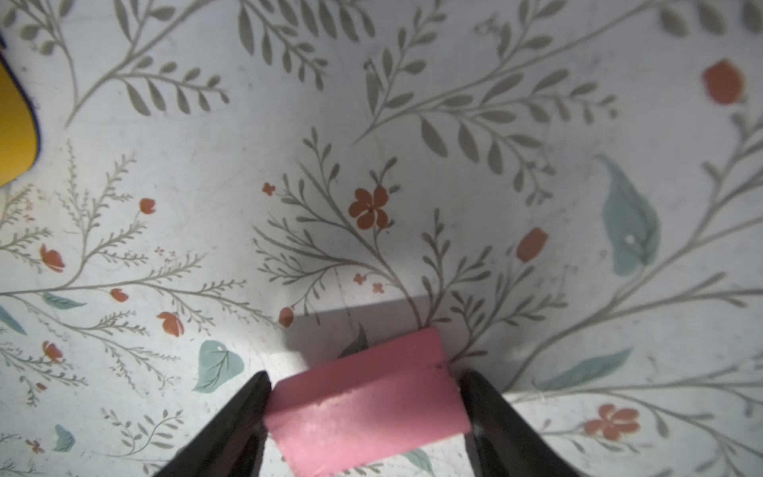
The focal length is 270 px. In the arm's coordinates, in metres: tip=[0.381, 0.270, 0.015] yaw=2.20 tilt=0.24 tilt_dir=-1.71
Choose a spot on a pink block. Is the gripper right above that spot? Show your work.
Pink block: at (367, 408)
Going straight down, the gripper lands at: (372, 386)
Offset right in the image ≈ 0.001 m
Offset up in the image ≈ 0.004 m
Image right, in the arm's axes = (cos(yaw), sin(yaw)) = (cos(2.20), sin(2.20)) = (-0.589, 0.808)
Image up, in the arm's axes = (-sin(yaw), cos(yaw)) = (-0.808, -0.589)
Move = offset right × image right + offset up × image up = 0.001 × (-0.589, 0.808) + 0.004 × (-0.808, -0.589) = (-0.004, -0.002) m
Target = tip + move = (0.381, 0.270) + (-0.004, -0.002) = (0.377, 0.268) m
Length of the move = √((-0.004)² + (-0.002)²) = 0.004 m
Lined up (within 0.02 m)? 0.004 < 0.02, so yes
